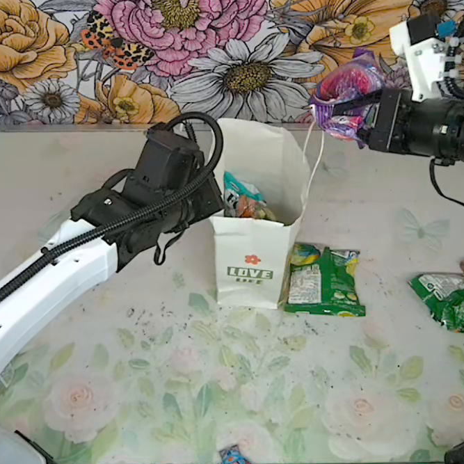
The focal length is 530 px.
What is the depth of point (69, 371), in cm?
88.1
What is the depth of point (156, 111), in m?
1.24
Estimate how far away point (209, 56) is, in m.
1.13
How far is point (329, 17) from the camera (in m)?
1.06
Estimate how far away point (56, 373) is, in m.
0.88
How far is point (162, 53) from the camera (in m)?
1.12
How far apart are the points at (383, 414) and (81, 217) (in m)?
0.60
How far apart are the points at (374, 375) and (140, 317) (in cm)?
40.9
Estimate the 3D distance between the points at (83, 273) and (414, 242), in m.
0.75
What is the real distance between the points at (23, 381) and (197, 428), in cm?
29.6
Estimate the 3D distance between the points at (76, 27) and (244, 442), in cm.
82.1
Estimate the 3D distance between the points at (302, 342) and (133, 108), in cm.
64.9
